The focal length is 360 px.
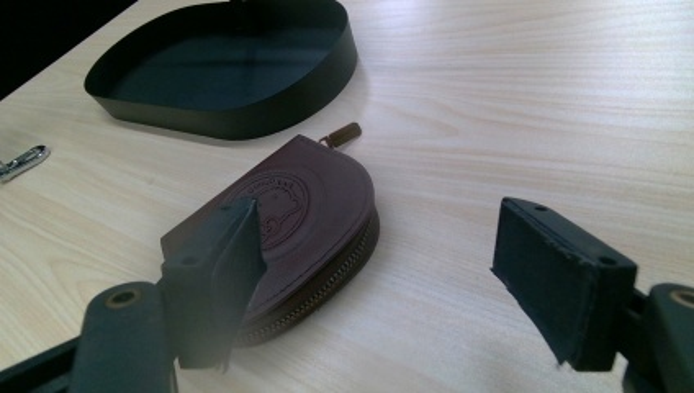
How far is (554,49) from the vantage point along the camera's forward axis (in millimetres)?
233

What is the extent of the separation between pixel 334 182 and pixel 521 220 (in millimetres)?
105

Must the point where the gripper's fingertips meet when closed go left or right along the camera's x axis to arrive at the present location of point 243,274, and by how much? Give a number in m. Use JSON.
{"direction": "left", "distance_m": 0.033}

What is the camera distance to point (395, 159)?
213mm

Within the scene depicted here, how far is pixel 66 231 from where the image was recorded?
0.26 m

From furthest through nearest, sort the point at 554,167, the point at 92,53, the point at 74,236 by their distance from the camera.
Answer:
1. the point at 92,53
2. the point at 74,236
3. the point at 554,167

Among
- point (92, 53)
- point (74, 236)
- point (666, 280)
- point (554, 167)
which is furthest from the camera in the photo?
point (92, 53)

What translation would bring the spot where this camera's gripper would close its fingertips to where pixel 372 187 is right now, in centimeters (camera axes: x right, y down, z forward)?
(0.4, -1.1, 5.8)

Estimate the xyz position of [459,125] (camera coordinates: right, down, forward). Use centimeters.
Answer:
(6.8, -4.3, 21.5)

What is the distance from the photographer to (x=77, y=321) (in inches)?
8.01

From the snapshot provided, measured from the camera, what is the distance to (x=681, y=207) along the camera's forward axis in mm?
152

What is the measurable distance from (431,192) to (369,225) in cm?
4.4

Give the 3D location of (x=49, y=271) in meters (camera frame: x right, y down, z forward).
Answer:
(-0.200, 0.050, 0.238)

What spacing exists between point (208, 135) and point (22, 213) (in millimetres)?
172

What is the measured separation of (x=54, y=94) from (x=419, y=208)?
492 millimetres

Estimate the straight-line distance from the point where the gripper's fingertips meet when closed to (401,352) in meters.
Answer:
0.07

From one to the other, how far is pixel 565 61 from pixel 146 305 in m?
0.26

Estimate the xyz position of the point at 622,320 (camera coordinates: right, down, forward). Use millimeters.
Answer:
(52, 23, 66)

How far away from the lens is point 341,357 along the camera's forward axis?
0.500 ft

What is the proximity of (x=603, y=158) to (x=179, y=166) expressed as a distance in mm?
271

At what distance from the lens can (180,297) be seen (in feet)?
0.22

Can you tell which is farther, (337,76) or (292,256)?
(337,76)

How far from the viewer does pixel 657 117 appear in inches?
7.12

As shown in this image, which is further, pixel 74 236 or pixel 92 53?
pixel 92 53

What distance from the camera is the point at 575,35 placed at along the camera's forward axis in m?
0.23

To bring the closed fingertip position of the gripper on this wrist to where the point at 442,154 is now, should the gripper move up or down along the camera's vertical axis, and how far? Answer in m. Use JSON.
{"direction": "up", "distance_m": 0.030}

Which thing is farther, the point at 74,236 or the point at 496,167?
the point at 74,236
